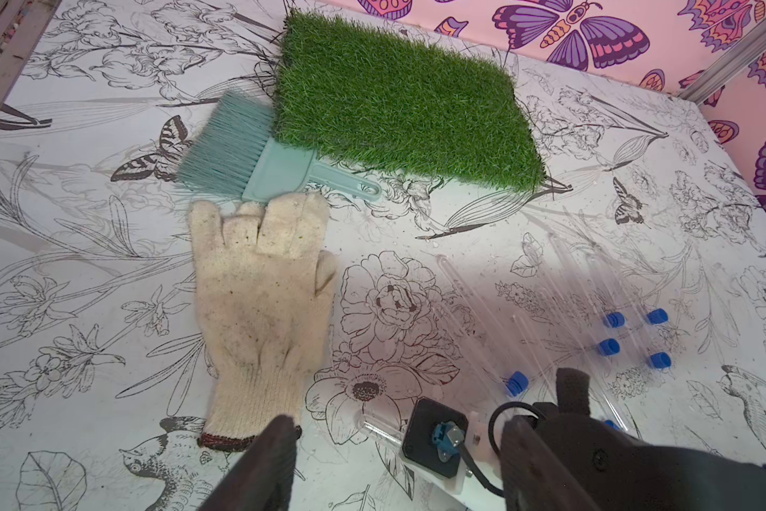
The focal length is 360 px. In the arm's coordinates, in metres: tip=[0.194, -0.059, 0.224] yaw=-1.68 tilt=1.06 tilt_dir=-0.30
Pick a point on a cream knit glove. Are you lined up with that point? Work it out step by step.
Cream knit glove: pixel (264, 272)
Where the gripper would land if lowered vertically: (312, 462)
Gap right in the image: about -0.060 m
Gap up in the image: about 0.132 m
Image right, in the arm's axes = (cos(yaw), sin(yaw)) = (cos(-1.68), sin(-1.68)) = (-0.109, -0.994)
Image up, in the arm's axes = (-sin(yaw), cos(yaw)) = (0.994, -0.109)
Move = gap right * image right + gap up * image up = -0.060 * (-0.109, -0.994) + 0.132 * (0.994, -0.109) = (0.138, 0.045) m
Goal = tip + move = (0.194, -0.059) + (0.138, 0.045) = (0.332, -0.014) m
Distance to move = sqrt(0.138^2 + 0.045^2) = 0.145 m
Lined up (within 0.02 m)? 0.145 >= 0.02, so no
